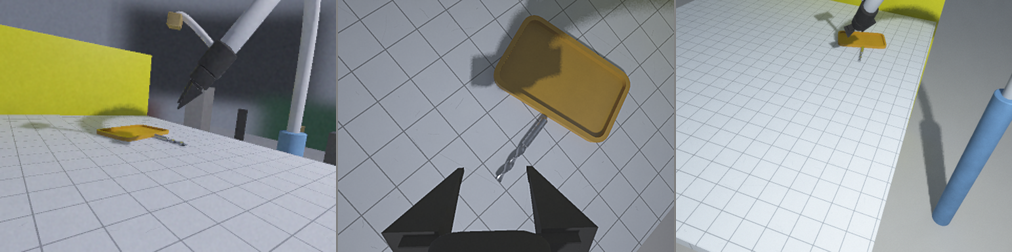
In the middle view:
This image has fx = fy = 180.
Input: How much distance separates the camera from the tray located at 562,79 in centimeters? Answer in a sentence.
Output: The camera is separated from the tray located at 562,79 by 27.8 cm.
Input: How much distance separates the camera from the spot at 449,50 in centimeters? Answer in a sentence.
Output: The camera is separated from the spot at 449,50 by 25.6 cm.
Input: How much distance separates the camera from the spot at 540,57 in centimeters? Answer in a sentence.
Output: The camera is separated from the spot at 540,57 by 27.5 cm.
Input: How much distance separates the camera from the spot at 559,153 in centimeters? Answer in a sentence.
Output: The camera is separated from the spot at 559,153 by 27.1 cm.
Input: How much distance separates the camera from the spot at 493,74 in centimeters? Answer in a sentence.
Output: The camera is separated from the spot at 493,74 by 26.4 cm.
Input: How much distance separates the camera from the spot at 660,172 in centimeters? Answer in a sentence.
Output: The camera is separated from the spot at 660,172 by 29.6 cm.
